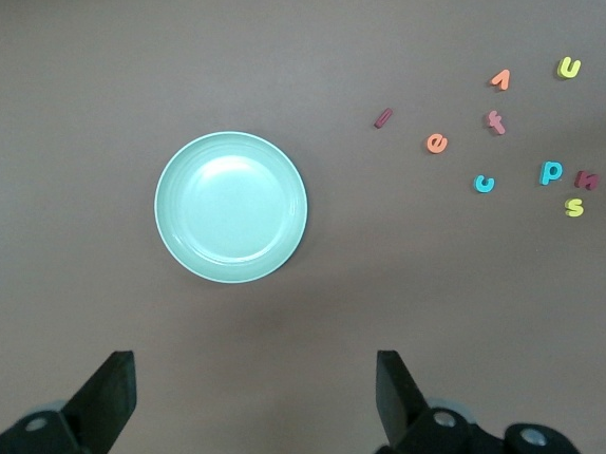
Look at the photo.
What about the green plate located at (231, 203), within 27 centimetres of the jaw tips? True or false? false
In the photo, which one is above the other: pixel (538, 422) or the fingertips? the fingertips
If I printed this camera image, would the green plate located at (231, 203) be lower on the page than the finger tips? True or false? false
